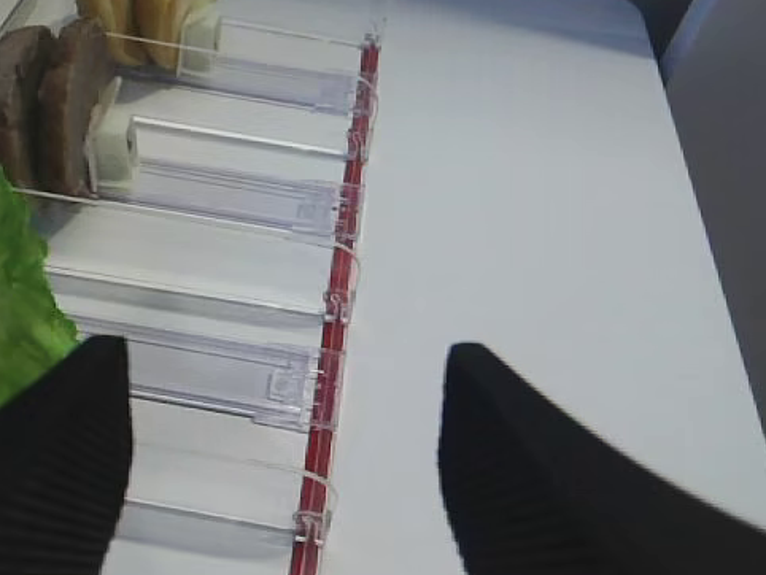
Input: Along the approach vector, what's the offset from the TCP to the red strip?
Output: 12.6 centimeters
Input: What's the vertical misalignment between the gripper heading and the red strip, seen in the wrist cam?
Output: Down by 16.9 centimeters
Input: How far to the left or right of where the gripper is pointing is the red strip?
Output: Right by 0.4 centimeters
